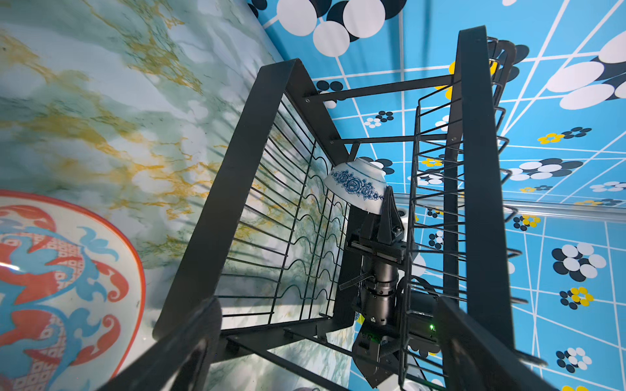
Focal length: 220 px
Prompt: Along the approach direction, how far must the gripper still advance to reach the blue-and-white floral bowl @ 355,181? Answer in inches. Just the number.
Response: 9.4

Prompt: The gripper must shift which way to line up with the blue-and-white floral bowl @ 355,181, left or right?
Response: right

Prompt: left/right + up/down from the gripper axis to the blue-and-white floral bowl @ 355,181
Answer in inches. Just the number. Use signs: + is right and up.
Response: 2.0, -2.3

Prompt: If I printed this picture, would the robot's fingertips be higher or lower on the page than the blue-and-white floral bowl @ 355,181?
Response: lower

